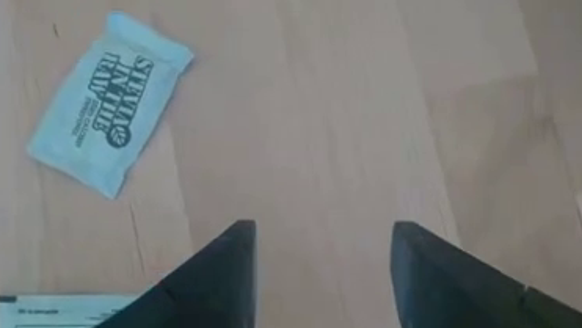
From where this photo was taken, how far away is the point at (156,124)? No need to be exact.
18 cm

From where this photo was taken, how far away is the point at (201,2)? No need to be exact.
19 cm

From where this photo was taken, how far away is the point at (560,160)? No need to be exact.
19 cm

